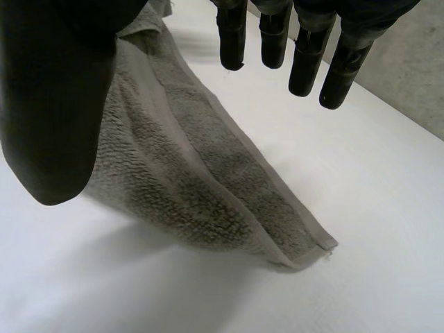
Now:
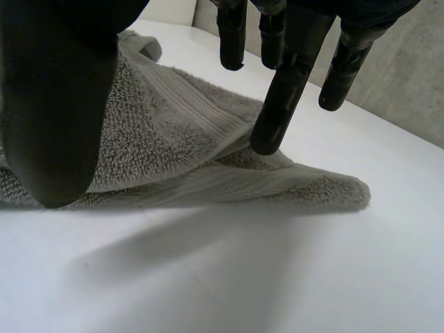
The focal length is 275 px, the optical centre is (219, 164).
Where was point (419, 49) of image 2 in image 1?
[397, 25]
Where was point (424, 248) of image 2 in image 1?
[358, 168]
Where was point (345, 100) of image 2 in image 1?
hidden
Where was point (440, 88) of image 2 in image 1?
[409, 62]
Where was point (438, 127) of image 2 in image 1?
[402, 95]
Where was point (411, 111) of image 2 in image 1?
[383, 80]
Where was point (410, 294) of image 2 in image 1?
[338, 187]
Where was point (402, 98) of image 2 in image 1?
[378, 68]
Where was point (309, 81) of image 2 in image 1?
hidden
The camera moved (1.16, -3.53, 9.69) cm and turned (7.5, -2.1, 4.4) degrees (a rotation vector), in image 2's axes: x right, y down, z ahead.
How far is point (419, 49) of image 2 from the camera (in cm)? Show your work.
Match in image 1: (397, 25)
Lens distortion: small
With the camera's turn undone = (397, 25) rotated by (-7.5, 2.1, -4.4) degrees = (391, 52)
Shift in x = 391 − 419 = -28 px
Pixels from centre = 391 − 219 = 172 px
Depth = (focal length × move right − pixels from centre × move ahead) ÷ shift = (275 × 1.16 − 172 × 9.69) ÷ (-28) = (319 − 1666.68) ÷ (-28) = -1347.68 ÷ (-28) = 48.1 cm
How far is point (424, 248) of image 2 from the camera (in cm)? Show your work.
Match in image 1: (358, 168)
Lens distortion: small
With the camera's turn undone = (358, 168) rotated by (-7.5, 2.1, -4.4) degrees = (373, 193)
Shift in y = 193 − 248 = -55 px
Pixels from centre = 193 − 164 = 29 px
Depth = (focal length × move down − pixels from centre × move ahead) ÷ shift = (275 × (-3.53) − 29 × 9.69) ÷ (-55) = (-970.75 − 281.01) ÷ (-55) = -1251.76 ÷ (-55) = 22.8 cm
